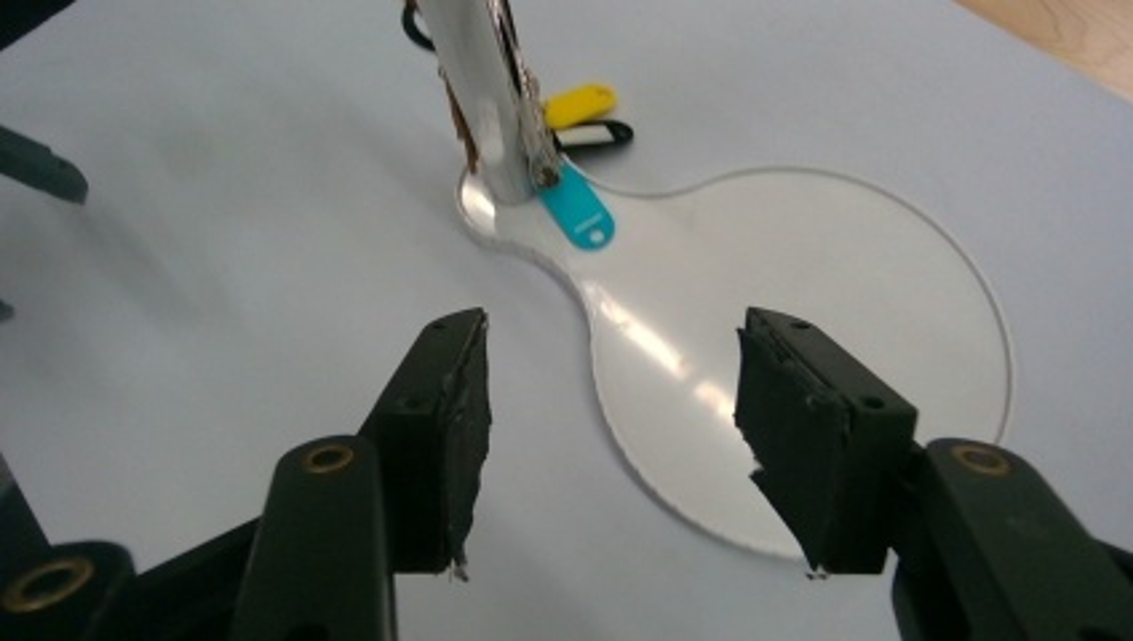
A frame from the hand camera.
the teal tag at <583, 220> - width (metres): 0.023
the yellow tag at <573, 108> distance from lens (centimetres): 29.0
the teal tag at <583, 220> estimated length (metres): 0.038
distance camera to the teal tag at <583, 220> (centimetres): 27.0
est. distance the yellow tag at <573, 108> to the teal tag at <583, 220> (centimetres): 6.3
